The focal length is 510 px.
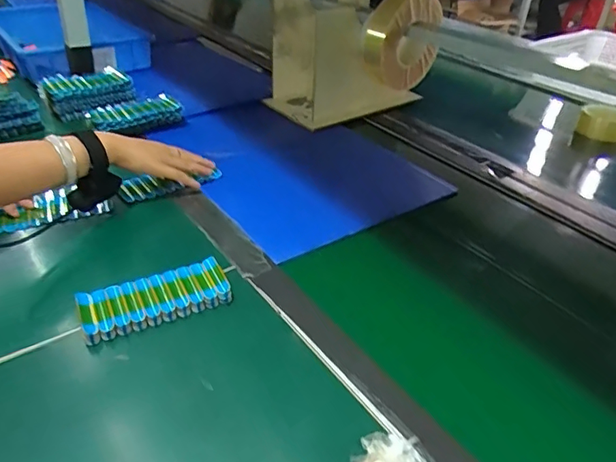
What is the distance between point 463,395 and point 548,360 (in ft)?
0.407

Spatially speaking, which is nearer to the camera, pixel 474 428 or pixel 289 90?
pixel 474 428

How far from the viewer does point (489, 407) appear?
70.2 cm

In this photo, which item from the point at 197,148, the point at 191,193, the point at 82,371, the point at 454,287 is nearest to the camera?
the point at 82,371

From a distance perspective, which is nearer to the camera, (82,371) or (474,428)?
(82,371)

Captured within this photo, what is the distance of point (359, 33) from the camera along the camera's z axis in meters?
0.928

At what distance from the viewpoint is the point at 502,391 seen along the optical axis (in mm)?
702

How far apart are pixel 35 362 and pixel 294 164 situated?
0.528 metres

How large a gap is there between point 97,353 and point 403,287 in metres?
0.364

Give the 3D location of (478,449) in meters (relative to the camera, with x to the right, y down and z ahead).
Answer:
(0.228, 0.293, 0.703)

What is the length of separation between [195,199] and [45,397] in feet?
1.097

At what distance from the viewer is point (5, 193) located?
0.553m

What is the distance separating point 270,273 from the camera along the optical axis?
0.607 metres

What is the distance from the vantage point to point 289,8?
0.990 meters

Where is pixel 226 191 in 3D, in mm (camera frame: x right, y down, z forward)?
(-127, -61, 790)

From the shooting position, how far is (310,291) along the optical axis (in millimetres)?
615

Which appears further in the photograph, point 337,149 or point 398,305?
point 337,149

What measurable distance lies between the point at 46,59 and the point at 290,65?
482 millimetres

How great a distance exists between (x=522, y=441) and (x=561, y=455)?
0.169ft

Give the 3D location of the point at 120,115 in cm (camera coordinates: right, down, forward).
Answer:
(-31.3, -19.3, 84.3)

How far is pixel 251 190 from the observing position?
0.818 metres

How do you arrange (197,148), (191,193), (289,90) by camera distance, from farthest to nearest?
(289,90) → (197,148) → (191,193)

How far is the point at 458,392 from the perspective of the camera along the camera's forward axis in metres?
0.695
